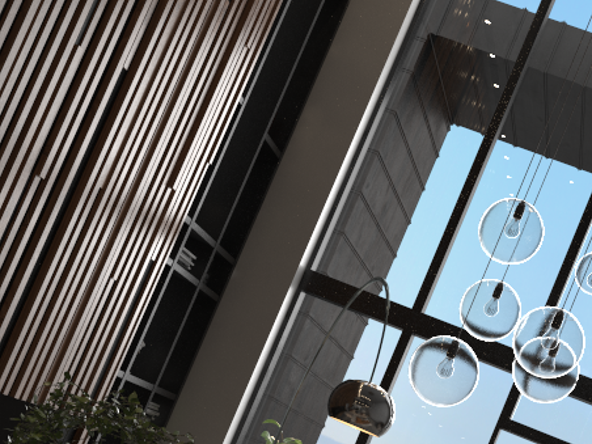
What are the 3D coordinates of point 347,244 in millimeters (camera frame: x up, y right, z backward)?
(-161, 372, -8342)

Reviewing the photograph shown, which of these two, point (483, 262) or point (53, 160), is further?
point (483, 262)

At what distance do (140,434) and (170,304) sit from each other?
18.8 feet

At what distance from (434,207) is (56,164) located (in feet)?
11.7

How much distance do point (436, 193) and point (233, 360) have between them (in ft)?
6.15

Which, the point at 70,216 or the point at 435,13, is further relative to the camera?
the point at 435,13

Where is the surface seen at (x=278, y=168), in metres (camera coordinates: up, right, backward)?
(0.36, -0.12, -8.33)

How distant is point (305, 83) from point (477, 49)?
50.2 inches

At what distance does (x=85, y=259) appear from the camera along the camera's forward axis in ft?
19.1

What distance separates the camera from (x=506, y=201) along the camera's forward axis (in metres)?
4.14

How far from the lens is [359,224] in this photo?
8362mm

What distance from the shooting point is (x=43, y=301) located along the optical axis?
561 centimetres

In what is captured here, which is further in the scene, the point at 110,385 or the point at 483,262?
the point at 483,262

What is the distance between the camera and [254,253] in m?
8.19

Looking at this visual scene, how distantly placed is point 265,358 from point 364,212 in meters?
1.28

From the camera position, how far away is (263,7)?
6.80 metres

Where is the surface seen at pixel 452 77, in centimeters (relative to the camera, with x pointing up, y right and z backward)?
(103, 114, -852)

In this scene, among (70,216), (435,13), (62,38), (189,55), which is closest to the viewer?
(62,38)

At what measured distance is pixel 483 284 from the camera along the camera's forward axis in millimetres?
4362

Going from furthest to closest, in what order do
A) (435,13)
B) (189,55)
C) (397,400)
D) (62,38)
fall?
(435,13) → (397,400) → (189,55) → (62,38)

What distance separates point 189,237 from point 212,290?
531 mm

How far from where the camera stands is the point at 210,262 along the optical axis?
775 cm

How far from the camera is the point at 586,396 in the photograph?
7.53 metres
